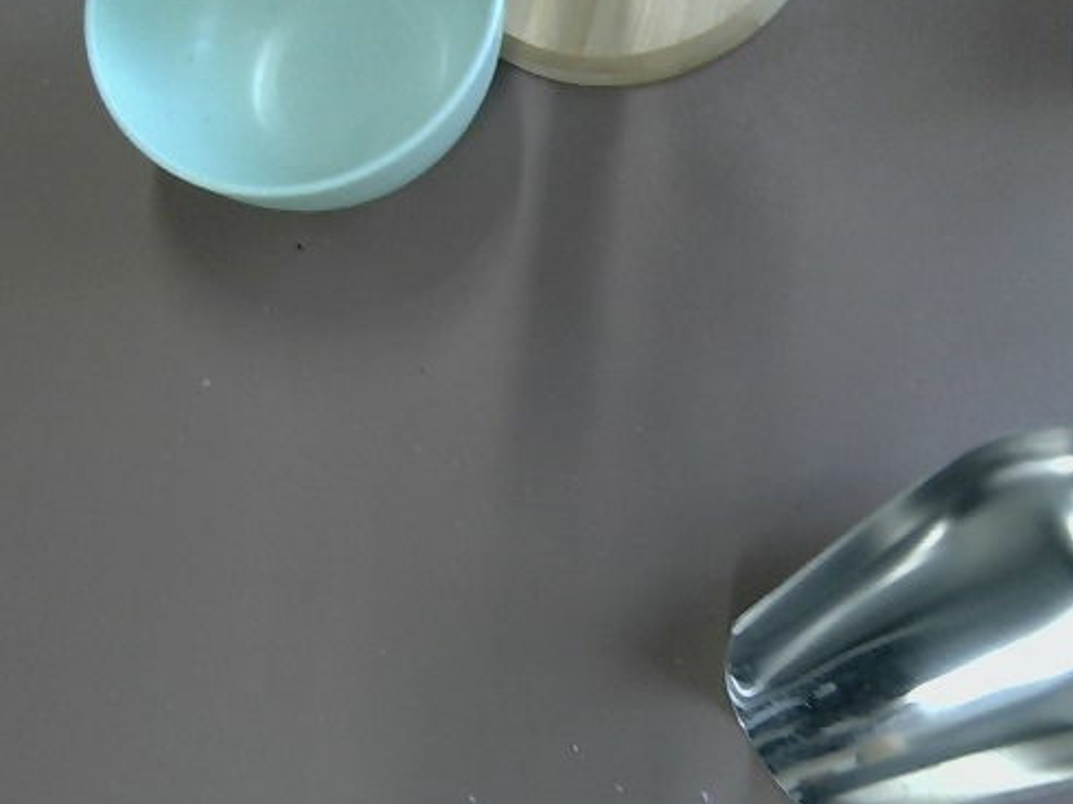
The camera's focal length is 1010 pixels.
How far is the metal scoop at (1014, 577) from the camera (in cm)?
28.9
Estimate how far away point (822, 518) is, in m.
0.329
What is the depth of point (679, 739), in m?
0.325
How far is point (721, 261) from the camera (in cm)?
34.2
